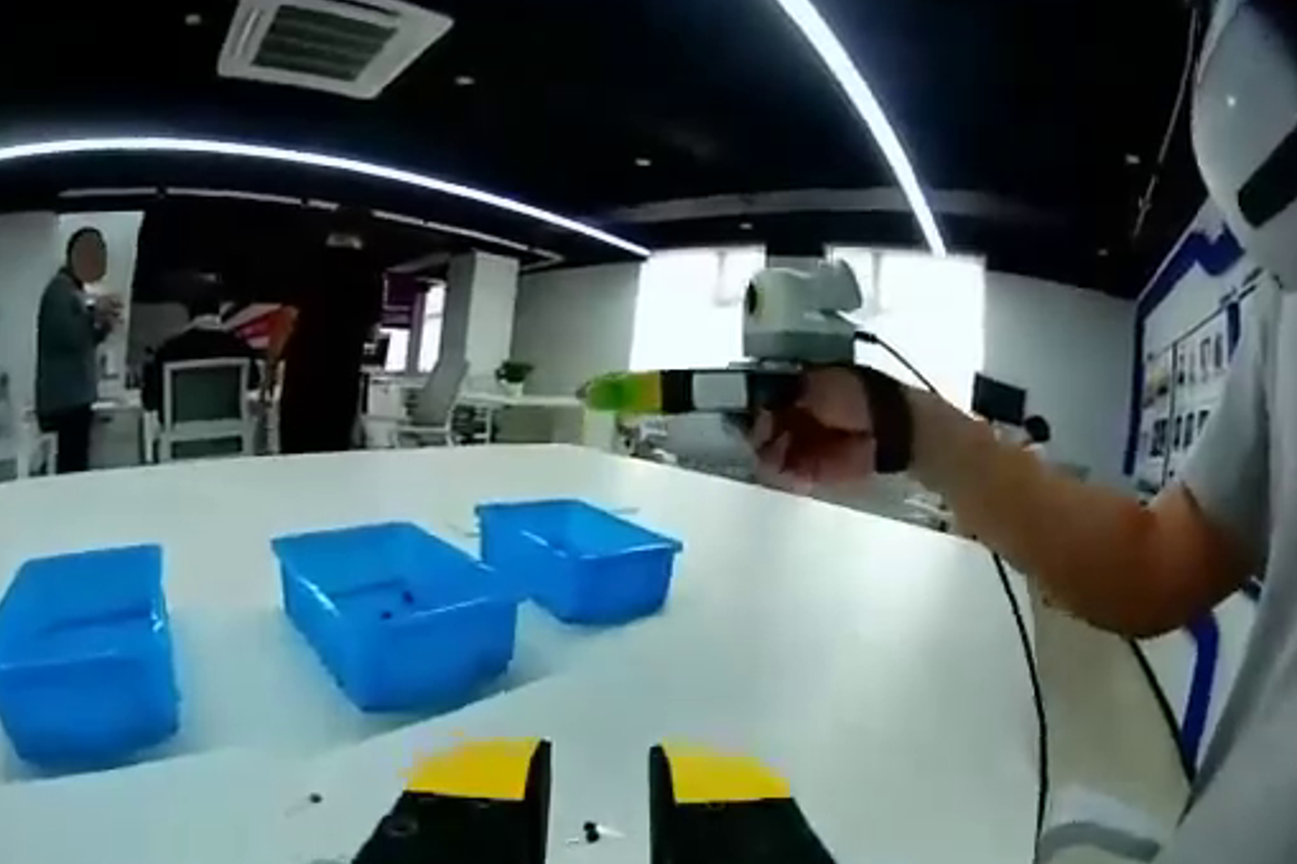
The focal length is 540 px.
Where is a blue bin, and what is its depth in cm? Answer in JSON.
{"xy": [592, 567], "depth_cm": 39.5}
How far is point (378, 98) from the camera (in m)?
2.30
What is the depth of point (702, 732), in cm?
27.9
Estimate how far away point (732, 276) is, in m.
4.72
